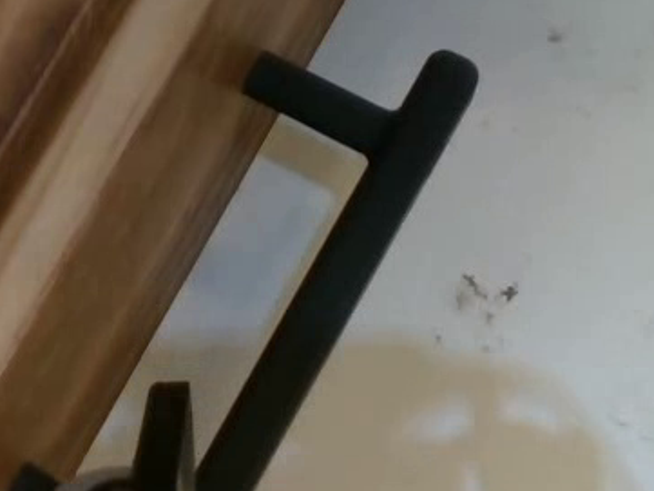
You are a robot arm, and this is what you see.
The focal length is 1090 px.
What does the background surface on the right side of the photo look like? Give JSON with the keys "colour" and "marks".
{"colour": "pale grey-white, with a tan area lower down", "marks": "a few small dark specks and smudges"}
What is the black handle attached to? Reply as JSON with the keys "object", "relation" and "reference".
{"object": "black handle", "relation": "attached to", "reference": "striped brown wooden piece"}
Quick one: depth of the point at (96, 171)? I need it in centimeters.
Approximately 24.2 cm
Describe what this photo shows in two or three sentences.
A black bar-style handle is attached to the edge of a piece of striped brown wood, running diagonally across the view. Behind it is a pale surface with small dark marks and a tan area towards the bottom. Dark parts, probably of the gripper, poke in at the bottom left.
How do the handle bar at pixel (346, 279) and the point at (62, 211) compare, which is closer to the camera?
The point at (62, 211)
